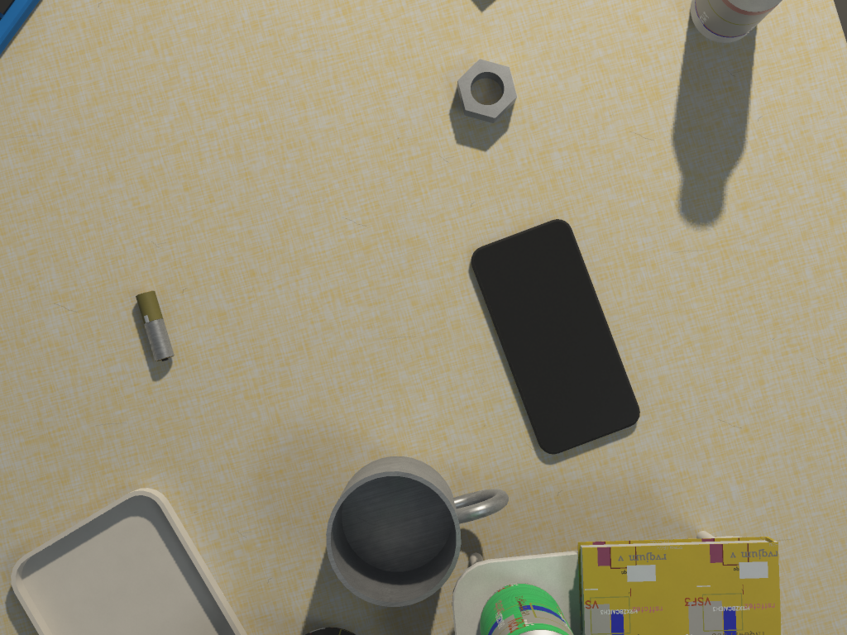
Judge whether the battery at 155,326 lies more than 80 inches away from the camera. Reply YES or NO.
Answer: NO
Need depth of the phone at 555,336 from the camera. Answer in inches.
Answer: 34.1
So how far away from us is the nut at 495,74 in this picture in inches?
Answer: 33.9
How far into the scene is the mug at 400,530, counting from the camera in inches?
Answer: 34.1
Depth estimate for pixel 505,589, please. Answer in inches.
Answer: 29.4
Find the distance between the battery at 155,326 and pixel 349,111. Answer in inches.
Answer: 8.3
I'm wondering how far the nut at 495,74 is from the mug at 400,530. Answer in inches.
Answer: 13.3
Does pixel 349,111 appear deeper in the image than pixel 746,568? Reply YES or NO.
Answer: YES
